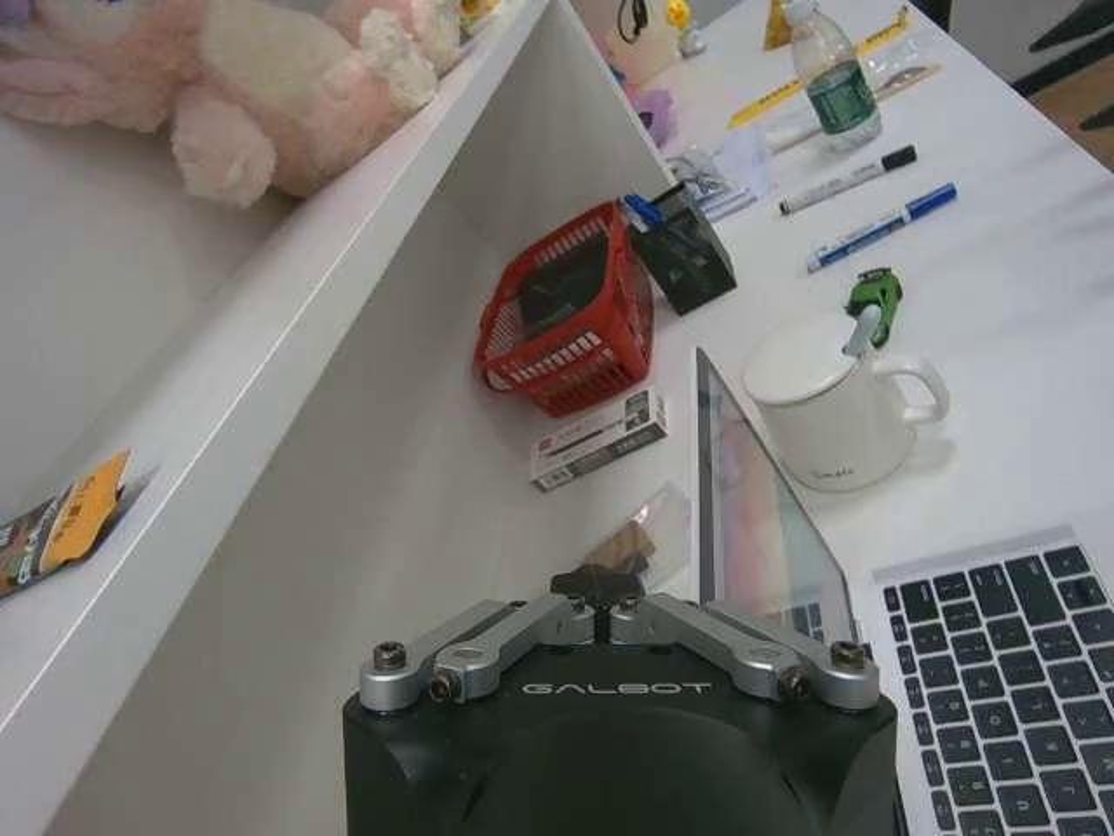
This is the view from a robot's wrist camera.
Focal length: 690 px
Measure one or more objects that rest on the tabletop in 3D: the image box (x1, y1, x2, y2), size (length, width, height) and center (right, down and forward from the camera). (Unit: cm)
white ceramic mug: [743, 314, 950, 491]; [10.7, 7.4, 9.7]; [20.1, -0.9, 46.2] cm

